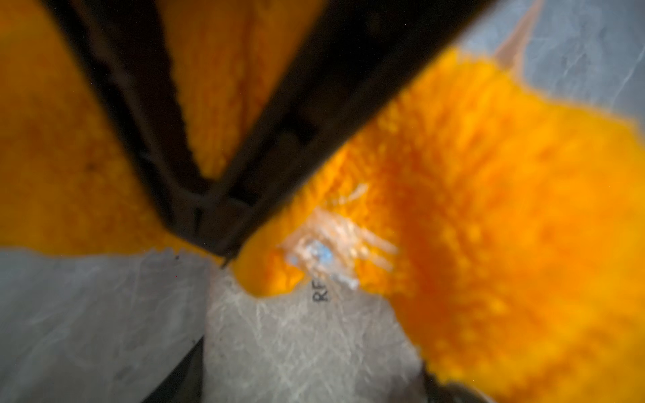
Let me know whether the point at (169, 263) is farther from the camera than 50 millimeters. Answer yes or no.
yes
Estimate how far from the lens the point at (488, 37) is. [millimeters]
about 140 millimeters
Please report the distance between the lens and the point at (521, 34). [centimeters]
about 14.1 centimeters
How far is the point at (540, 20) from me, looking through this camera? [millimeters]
about 144 millimeters
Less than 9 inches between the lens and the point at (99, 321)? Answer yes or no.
yes
